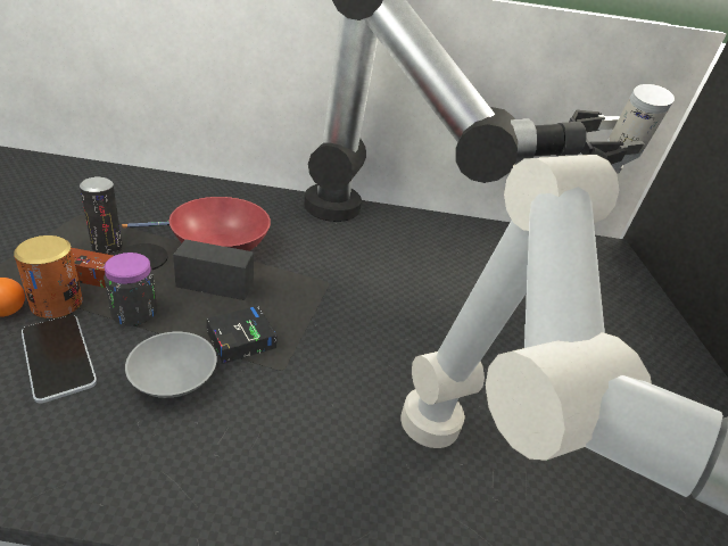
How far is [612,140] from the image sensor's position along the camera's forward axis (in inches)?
36.54

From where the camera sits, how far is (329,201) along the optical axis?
1.117 metres

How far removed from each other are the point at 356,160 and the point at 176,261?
44.6 centimetres

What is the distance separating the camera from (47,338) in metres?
0.699

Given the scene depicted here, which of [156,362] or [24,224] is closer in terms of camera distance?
[156,362]

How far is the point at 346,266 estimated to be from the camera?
0.981 metres

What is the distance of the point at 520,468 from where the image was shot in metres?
0.665

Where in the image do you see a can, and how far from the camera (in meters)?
(101, 215), 0.844 meters

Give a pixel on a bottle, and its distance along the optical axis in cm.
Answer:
(640, 118), 86.8 cm

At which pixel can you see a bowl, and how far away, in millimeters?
(221, 222), 1010 millimeters

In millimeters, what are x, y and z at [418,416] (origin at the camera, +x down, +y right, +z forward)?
(188, 70, 661)

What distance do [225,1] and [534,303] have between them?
1.003 meters

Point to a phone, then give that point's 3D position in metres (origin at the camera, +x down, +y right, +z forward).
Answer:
(57, 358), at (0.120, -0.429, 0.673)

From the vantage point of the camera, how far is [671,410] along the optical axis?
0.870 ft

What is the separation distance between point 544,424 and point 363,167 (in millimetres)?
1027

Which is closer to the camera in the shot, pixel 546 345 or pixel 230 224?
pixel 546 345

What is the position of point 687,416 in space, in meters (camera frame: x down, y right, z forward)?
(0.072, 0.162, 0.261)

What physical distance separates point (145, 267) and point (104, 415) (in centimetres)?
21.7

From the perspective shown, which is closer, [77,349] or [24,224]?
[77,349]

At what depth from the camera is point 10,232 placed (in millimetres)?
904

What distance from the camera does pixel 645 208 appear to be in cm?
119.4
